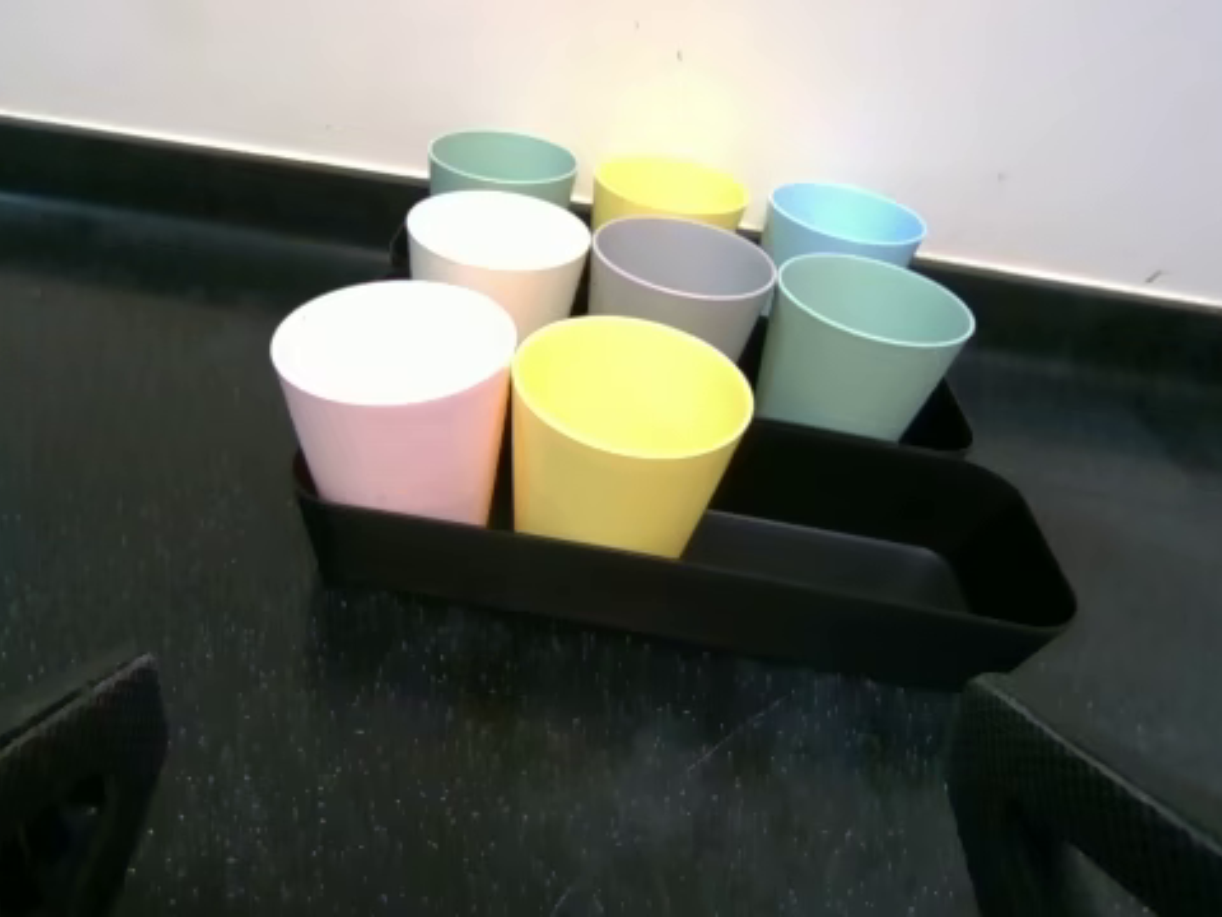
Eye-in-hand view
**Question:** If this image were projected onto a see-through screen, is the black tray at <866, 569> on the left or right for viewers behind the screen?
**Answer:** left

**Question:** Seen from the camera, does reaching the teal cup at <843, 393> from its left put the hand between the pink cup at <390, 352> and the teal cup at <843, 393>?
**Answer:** yes

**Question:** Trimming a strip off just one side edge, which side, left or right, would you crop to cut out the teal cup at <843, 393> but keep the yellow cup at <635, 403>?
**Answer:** right

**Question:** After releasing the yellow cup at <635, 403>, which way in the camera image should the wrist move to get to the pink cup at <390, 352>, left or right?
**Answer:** left

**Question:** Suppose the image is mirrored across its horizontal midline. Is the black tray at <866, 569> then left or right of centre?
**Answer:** right

